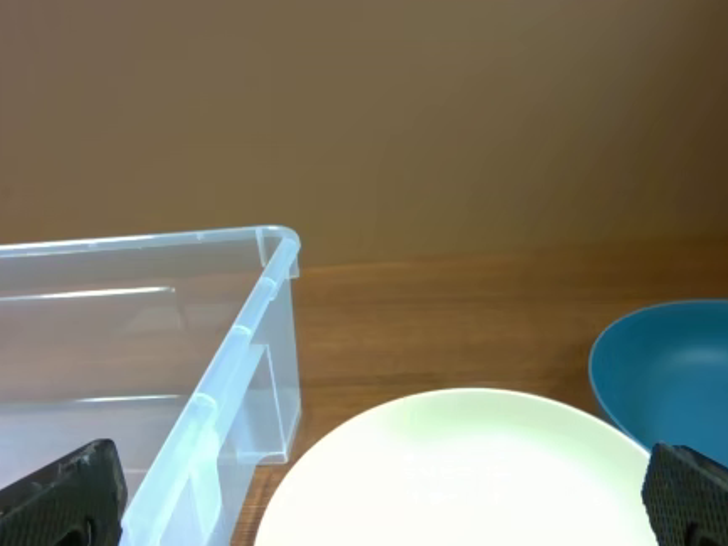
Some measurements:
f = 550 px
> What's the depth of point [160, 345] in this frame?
41.4 centimeters
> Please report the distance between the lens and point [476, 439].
33.0 centimeters
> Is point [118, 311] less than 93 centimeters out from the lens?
yep
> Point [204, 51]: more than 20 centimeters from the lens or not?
yep
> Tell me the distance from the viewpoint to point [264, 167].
59.5 centimeters
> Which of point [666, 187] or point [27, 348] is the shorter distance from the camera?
point [27, 348]
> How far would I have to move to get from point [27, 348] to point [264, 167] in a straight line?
28.0 centimeters
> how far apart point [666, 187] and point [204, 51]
50.5 centimeters
